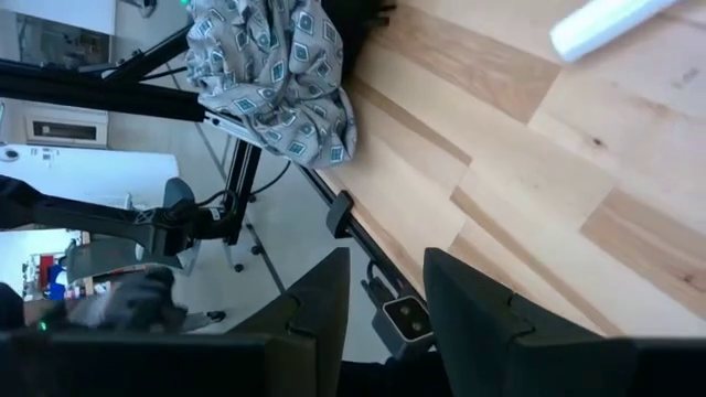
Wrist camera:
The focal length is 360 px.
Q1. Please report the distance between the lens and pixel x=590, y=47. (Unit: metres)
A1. Roughly 0.229 m.

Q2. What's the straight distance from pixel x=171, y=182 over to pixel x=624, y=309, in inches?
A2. Roughly 109.8 in.

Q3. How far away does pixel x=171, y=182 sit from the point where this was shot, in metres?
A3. Roughly 2.578 m.

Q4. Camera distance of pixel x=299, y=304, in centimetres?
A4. Roughly 6.8 cm.

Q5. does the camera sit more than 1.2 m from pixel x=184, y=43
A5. No.

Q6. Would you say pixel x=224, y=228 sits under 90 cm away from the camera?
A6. Yes.

